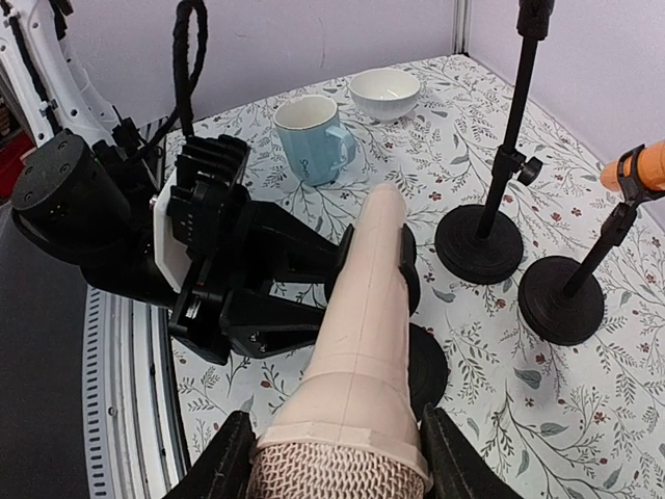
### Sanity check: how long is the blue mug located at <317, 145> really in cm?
13

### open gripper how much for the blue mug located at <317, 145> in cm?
8

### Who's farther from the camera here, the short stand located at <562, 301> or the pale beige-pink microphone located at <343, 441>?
short stand

